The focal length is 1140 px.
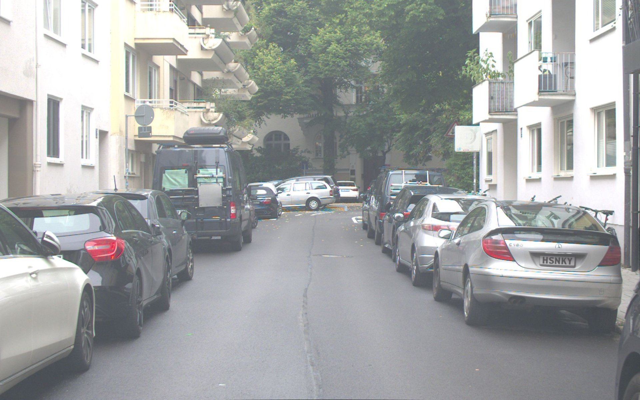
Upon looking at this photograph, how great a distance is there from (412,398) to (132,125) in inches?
978

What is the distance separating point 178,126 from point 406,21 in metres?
11.0

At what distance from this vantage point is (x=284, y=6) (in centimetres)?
7014

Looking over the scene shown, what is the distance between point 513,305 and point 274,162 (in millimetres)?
66023

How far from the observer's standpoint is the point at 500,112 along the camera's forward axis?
31011mm

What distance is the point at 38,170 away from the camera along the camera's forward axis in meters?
23.5

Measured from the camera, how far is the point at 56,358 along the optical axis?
7915 mm

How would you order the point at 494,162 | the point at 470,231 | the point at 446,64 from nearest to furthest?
the point at 470,231 < the point at 494,162 < the point at 446,64

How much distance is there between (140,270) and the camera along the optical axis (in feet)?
35.4

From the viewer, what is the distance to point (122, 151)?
31.7 metres

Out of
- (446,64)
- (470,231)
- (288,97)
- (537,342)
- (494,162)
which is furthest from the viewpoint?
(288,97)

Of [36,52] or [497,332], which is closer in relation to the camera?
[497,332]

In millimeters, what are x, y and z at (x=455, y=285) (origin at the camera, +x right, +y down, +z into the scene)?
(1806, 1172, 15031)

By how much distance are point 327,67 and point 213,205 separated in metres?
45.9

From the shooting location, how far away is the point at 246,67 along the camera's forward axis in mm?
51386

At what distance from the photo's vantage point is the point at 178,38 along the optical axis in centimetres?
3407

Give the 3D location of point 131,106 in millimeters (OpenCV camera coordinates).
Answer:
(-5237, -2493, 32160)

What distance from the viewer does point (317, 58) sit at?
2856 inches

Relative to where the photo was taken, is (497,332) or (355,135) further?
(355,135)

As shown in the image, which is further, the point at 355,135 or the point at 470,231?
the point at 355,135

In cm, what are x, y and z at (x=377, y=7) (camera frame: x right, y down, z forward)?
(216, -676, 4114)

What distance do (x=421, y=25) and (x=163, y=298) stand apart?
1189 inches

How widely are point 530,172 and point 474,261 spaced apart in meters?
18.6
